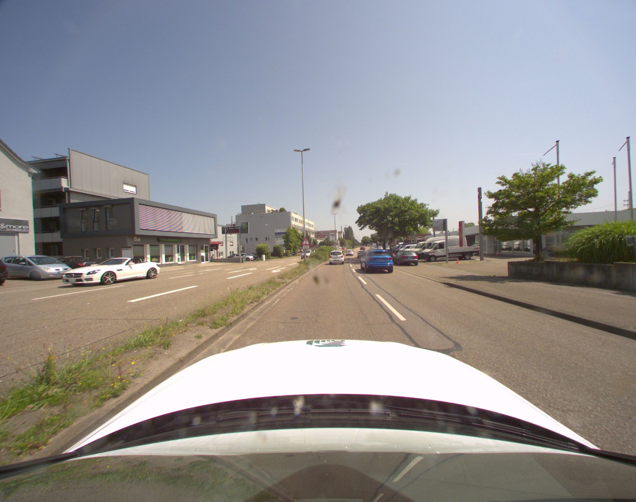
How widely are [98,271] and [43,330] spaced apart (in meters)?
8.23

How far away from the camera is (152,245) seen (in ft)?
94.8

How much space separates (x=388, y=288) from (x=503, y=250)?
32726 millimetres

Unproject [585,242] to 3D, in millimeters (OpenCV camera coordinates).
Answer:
(9969, -259, 9027)

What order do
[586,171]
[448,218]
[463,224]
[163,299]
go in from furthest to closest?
[463,224]
[448,218]
[586,171]
[163,299]

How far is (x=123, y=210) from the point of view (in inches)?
963

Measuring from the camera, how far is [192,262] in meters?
33.7

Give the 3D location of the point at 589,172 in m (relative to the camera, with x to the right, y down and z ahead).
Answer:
(10.99, -3.14, 9.80)

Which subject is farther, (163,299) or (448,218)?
(448,218)

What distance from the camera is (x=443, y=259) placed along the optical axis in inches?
1119

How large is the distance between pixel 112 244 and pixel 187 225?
814 centimetres

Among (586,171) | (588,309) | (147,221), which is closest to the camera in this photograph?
(588,309)

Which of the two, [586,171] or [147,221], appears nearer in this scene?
[586,171]

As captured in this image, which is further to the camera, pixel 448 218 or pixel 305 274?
pixel 448 218

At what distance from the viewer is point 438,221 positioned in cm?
2400

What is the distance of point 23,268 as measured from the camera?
1453 centimetres

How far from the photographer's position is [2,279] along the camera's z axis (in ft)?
40.8

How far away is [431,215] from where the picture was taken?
90.2 ft

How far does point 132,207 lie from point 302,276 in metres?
21.1

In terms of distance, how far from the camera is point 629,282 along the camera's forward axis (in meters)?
7.46

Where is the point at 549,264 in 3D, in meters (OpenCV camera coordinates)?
(9.70, 0.61, 10.17)

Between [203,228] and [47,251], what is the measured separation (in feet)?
54.8

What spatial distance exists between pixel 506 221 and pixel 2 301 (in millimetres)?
19943
